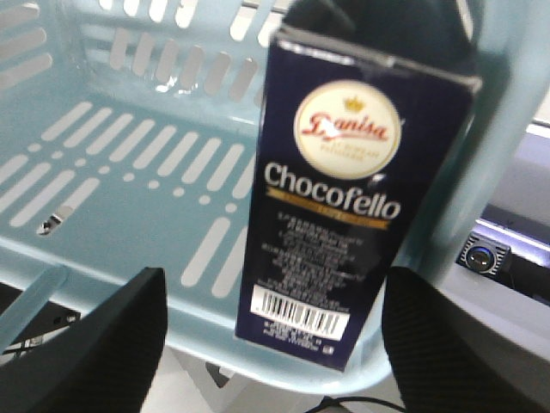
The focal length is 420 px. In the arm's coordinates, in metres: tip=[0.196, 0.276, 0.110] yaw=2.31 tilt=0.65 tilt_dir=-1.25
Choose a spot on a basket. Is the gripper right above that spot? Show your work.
Basket: pixel (130, 198)
Spot straight below the gripper: (284, 296)
Offset right in the image ≈ -0.153 m
Offset up in the image ≈ 0.010 m
Image right, in the arm's axes = (cos(yaw), sin(yaw)) = (cos(2.31), sin(2.31)) = (-0.674, 0.739)
Image up, in the arm's axes = (-sin(yaw), cos(yaw)) = (-0.739, -0.674)
Move = offset right * image right + offset up * image up = -0.153 * (-0.674, 0.739) + 0.010 * (-0.739, -0.674) = (0.096, -0.120) m
New position = tip + move = (0.196, 0.276) + (0.096, -0.120) = (0.292, 0.156) m
Distance to move = sqrt(0.096^2 + (-0.120)^2) = 0.154 m
Lined up (within 0.02 m)? 0.154 >= 0.02, so no
